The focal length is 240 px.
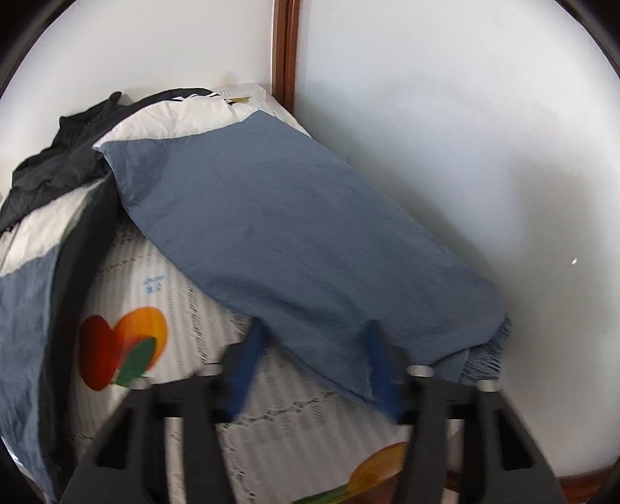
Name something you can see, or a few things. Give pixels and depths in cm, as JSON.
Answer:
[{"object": "cuff", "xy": [484, 361], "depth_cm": 10.3}, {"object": "blue sleeve", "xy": [295, 217], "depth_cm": 16.4}]

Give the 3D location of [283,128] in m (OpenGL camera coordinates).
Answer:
(-0.037, 0.166, -0.258)

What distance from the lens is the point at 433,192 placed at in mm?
220

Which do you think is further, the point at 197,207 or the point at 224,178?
the point at 224,178

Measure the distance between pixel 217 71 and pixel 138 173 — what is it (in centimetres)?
45.5

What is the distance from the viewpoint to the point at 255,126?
261 mm

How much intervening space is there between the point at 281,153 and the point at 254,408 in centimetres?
21.6

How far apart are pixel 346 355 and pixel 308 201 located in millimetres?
115

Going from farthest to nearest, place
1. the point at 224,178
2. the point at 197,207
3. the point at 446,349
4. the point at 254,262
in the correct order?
the point at 224,178 → the point at 197,207 → the point at 254,262 → the point at 446,349

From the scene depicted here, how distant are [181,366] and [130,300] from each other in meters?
0.058

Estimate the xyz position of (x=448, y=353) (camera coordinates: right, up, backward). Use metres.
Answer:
(0.070, -0.046, -0.105)

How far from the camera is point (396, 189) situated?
270 mm

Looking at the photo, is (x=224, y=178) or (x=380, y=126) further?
(x=380, y=126)

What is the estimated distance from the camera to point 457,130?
163 mm

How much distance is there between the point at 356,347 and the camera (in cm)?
11.2

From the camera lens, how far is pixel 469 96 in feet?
0.436

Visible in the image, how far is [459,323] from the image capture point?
0.116 m

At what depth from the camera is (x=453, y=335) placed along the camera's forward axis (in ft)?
0.365
